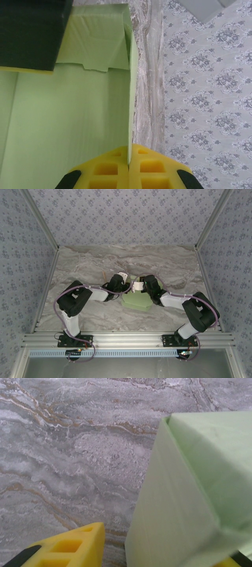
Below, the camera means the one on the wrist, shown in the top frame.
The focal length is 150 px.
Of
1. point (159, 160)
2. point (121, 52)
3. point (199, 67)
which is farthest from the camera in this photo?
point (199, 67)

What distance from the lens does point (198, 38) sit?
0.433 meters

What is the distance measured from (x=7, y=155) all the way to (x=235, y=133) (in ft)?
1.616

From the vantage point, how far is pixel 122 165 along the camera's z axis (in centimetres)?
6.8

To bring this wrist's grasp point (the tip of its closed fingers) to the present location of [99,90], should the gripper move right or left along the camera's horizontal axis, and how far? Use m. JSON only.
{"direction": "left", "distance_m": 0.024}

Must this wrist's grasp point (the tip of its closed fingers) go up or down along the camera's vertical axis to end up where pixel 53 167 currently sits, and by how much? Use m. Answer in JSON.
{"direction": "down", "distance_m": 0.025}

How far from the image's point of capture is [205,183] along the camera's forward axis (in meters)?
0.467

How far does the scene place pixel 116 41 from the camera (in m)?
0.096

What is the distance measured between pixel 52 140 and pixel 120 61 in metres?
0.087

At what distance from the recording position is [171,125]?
1.639 feet

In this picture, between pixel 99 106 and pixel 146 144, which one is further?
pixel 146 144

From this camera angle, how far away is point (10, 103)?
125 millimetres

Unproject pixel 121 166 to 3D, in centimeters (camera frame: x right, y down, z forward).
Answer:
(-0.2, 3.2, 6.7)

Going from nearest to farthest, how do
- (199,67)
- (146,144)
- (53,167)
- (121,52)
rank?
(121,52)
(53,167)
(146,144)
(199,67)

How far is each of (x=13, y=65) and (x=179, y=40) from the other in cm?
46.5

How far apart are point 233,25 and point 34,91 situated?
1.545 feet

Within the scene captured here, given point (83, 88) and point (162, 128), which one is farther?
point (162, 128)

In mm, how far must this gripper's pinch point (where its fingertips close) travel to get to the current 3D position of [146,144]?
285

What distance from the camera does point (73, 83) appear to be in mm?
132

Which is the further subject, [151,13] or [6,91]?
[151,13]

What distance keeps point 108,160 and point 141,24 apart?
1.044 ft

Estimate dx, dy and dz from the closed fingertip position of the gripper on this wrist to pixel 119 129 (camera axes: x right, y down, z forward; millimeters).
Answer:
(-6, -7, 33)

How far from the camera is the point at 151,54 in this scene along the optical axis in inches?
15.01

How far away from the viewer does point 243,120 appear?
402 millimetres

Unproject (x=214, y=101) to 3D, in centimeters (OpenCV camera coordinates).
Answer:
(24.8, 1.9, 43.1)

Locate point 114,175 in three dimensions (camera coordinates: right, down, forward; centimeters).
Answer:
(-0.5, 3.2, 6.0)

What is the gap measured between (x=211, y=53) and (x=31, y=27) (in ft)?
1.522
